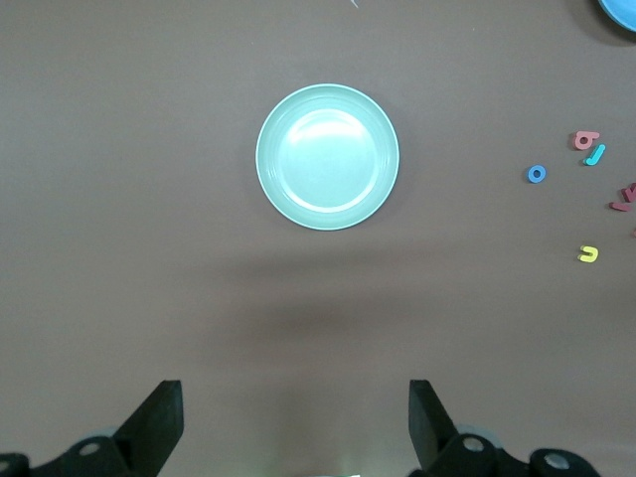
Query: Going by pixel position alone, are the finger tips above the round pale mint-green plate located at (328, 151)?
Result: No
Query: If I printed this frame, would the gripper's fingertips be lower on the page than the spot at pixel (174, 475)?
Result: No
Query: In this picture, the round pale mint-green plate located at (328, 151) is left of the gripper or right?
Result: Right
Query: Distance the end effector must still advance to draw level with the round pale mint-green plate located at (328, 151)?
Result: 15.8 in
